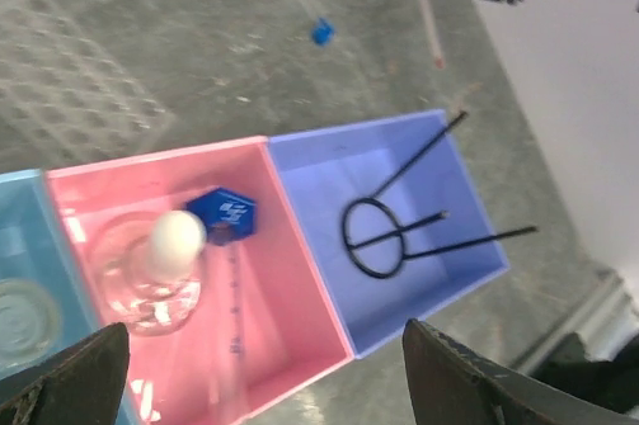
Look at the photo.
Q1. If you counted objects on each side of the photo's vertical midline, which side's count, right or left, would include the blue cap at 222,208? Return JSON.
A1. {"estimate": "left"}

Q2. If I add a logo on one half, which half makes it overlap the blue cap at 222,208, right or left? Return JSON.
A2. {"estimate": "left"}

